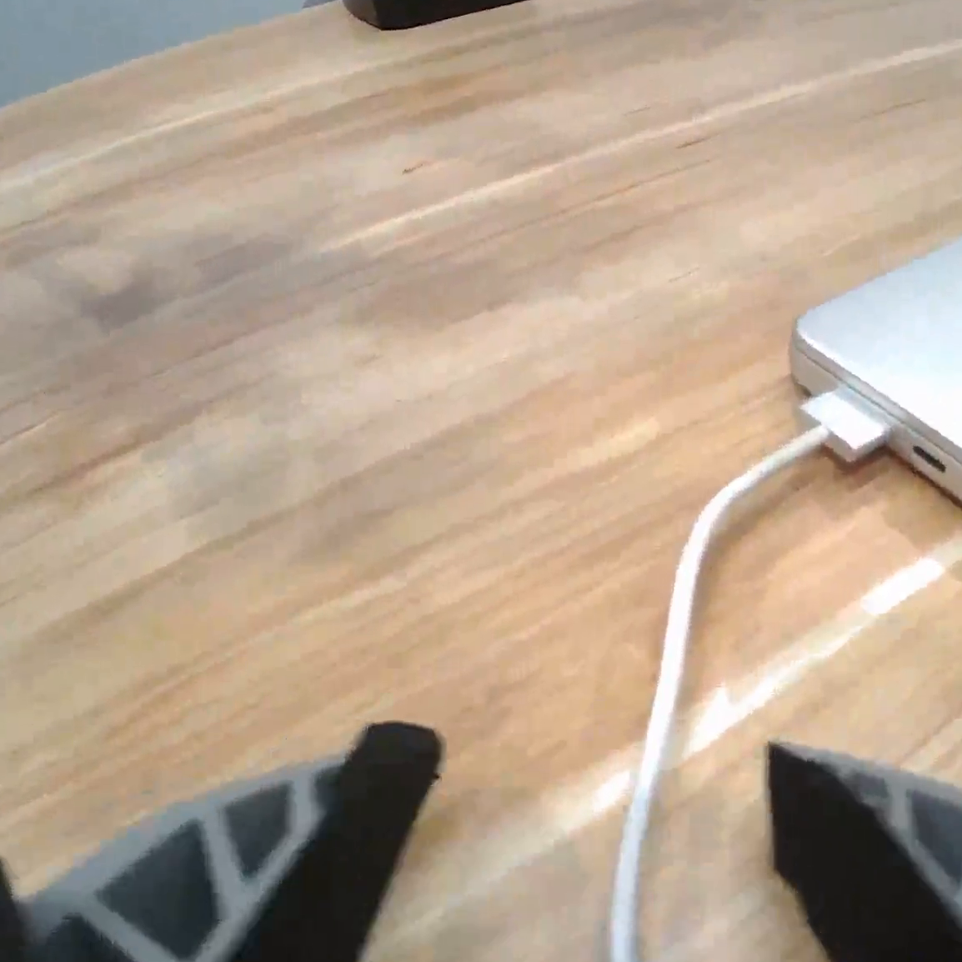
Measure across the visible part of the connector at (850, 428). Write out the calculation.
True span ~ 1.8 cm
Edges: (811, 398), (877, 449)
Apparent span = sqrt((877 - 811)**2 + (449 - 398)**2) = 83 px
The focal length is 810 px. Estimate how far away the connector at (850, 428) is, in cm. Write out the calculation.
Distance = focal length * true span / apparent span = 810 * 1.8 / 83 = 17.6 cm
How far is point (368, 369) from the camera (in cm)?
20.7
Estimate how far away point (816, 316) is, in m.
0.19
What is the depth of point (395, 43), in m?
0.39
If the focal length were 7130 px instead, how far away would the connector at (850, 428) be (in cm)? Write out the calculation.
Distance = focal length * true span / apparent span = 7130 * 1.8 / 83 = 154.6 cm
